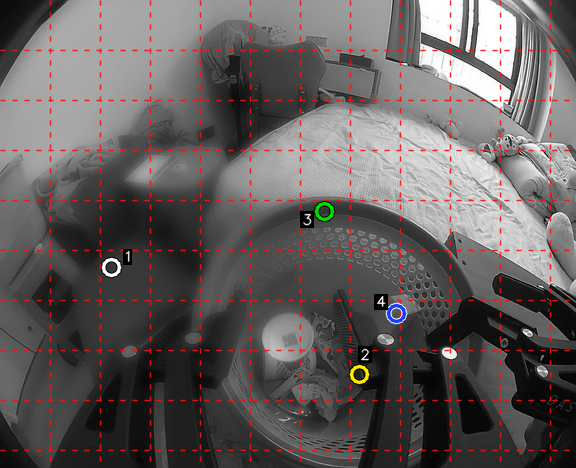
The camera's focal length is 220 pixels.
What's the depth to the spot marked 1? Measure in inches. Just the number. 19.5
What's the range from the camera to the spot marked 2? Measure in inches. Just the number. 2.5
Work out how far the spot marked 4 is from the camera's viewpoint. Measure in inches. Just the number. 8.9
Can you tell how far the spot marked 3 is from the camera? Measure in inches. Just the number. 9.5
